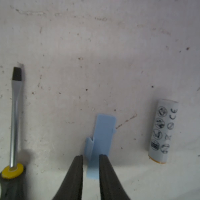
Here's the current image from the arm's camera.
axial distance tip to the light-blue battery cover seen at 103,131: 12 mm
fingertip aim correction toward the light-blue battery cover seen at 103,131: 11 mm right; 20 mm up
